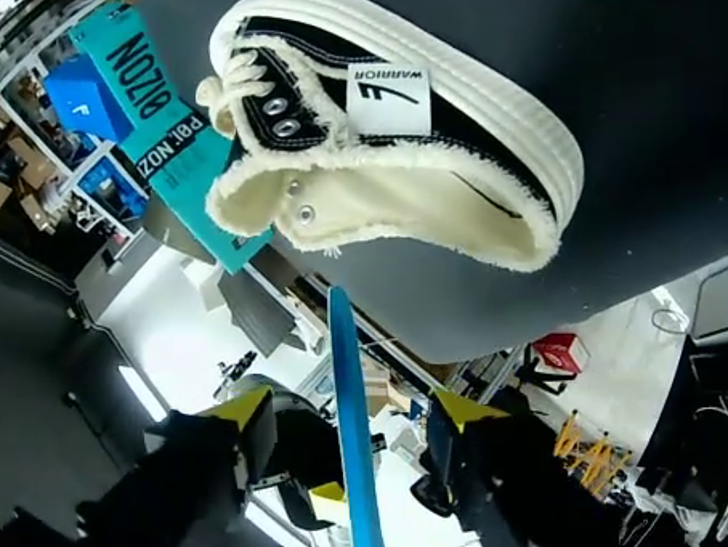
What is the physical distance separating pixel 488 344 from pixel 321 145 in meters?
0.335

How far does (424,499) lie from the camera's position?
5.183ft

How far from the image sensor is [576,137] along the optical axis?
126 mm

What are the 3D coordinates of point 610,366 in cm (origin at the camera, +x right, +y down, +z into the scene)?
(140.6, 53.9, 149.3)

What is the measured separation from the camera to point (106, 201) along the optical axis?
234.1 cm

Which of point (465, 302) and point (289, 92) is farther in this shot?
point (465, 302)

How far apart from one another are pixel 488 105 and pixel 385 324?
59.8cm

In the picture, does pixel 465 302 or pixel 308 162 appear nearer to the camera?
pixel 308 162

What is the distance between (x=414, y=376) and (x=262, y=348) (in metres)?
2.025

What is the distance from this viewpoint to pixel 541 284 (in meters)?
0.227

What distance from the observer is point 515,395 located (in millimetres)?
1701

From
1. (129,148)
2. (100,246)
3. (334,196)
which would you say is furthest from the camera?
(100,246)

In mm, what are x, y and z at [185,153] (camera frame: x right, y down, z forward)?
(-288, -194, 466)

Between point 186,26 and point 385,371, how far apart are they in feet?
4.444

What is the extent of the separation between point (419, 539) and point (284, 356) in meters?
2.299

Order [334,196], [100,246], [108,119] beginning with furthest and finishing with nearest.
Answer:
[100,246] → [108,119] → [334,196]

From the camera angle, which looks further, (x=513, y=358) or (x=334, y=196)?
(x=513, y=358)

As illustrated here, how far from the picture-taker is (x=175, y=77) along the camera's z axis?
444mm

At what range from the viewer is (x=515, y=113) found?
12.5 cm

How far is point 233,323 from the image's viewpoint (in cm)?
305.0

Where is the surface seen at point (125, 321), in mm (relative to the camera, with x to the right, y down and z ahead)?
(-2419, 519, 2799)

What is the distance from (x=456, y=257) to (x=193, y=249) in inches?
110.43

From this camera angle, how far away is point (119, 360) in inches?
100.46
